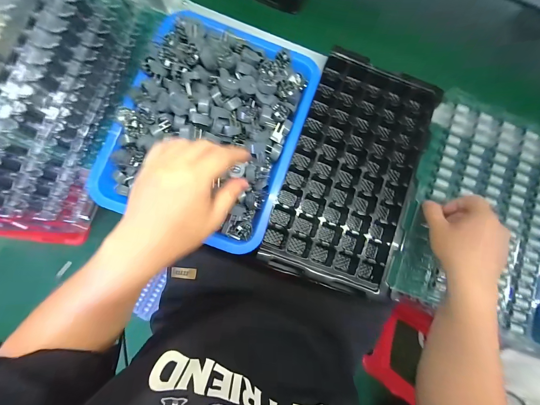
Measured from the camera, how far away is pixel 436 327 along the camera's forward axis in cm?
34.0

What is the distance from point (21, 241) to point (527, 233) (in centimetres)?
183.9

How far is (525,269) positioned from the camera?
383mm

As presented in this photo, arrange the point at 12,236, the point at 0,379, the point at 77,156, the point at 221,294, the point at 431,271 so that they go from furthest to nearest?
the point at 12,236
the point at 221,294
the point at 431,271
the point at 77,156
the point at 0,379

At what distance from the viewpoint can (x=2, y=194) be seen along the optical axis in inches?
10.17

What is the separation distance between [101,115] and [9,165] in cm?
13.2

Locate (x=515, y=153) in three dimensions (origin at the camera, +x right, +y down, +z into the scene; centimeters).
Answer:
(40.7, -8.2, 39.7)

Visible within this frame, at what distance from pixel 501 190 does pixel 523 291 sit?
161 millimetres

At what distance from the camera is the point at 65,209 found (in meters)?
0.334

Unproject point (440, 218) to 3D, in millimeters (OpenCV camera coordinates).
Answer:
(245, 23, 343)

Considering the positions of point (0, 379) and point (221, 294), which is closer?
point (0, 379)

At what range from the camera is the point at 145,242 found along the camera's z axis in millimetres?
218

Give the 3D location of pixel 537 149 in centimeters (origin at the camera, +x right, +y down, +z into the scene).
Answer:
(46.0, -9.1, 41.2)

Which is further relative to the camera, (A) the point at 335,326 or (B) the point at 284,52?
(A) the point at 335,326

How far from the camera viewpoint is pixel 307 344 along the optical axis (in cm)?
39.9

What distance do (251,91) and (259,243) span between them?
0.728 feet

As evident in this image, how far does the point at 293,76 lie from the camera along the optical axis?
1.241ft

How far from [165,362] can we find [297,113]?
1.198 ft

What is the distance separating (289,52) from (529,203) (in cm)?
46.7

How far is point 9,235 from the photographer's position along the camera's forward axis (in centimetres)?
114.7

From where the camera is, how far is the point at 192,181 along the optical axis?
0.207 m

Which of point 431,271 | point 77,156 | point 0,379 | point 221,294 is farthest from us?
point 221,294

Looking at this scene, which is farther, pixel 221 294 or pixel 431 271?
pixel 221 294
